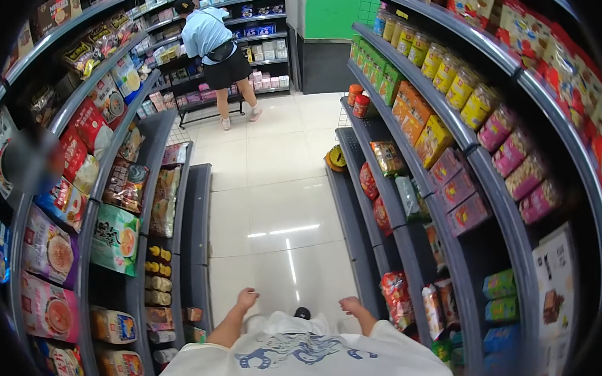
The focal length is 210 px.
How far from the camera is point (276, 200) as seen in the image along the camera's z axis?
1.771m

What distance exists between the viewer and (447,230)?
0.524 metres

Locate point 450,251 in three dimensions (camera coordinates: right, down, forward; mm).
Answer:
(453, 192, 503)

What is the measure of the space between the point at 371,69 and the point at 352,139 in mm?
689

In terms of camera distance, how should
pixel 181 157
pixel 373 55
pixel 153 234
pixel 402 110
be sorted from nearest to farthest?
pixel 402 110 < pixel 373 55 < pixel 153 234 < pixel 181 157

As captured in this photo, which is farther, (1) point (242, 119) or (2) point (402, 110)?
(1) point (242, 119)

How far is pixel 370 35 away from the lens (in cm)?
74.8

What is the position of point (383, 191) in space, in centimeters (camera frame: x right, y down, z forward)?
(38.8, 1.5, 93.4)

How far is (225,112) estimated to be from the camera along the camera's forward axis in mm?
2126

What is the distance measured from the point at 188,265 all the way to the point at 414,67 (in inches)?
65.18

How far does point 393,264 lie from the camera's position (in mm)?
1020

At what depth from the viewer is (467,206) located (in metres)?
0.455

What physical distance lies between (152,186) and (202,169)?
85.5 cm

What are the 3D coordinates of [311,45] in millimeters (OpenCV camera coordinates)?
(118, -1606, 1976)

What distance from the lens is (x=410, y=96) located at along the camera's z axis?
62.0 cm

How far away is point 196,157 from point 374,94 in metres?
1.879

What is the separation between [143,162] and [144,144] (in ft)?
0.491

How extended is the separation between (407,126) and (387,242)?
0.685 metres

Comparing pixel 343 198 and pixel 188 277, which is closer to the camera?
pixel 188 277

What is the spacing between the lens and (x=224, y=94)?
1919mm

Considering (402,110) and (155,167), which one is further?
(155,167)

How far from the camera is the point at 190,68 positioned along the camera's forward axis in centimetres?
214.1

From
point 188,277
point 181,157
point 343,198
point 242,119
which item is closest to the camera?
point 188,277
